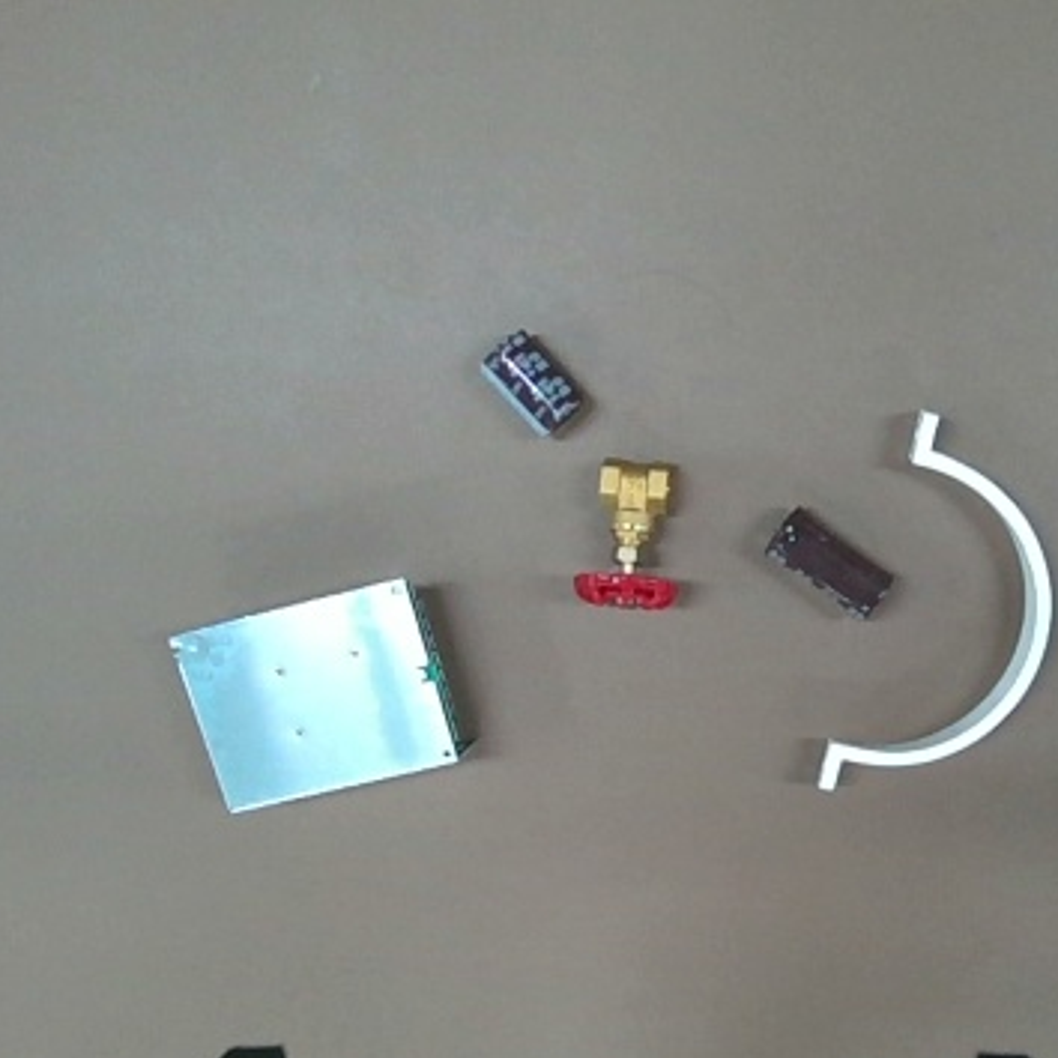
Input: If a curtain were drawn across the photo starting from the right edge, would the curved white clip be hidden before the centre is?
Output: Yes
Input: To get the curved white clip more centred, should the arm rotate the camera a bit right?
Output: Yes
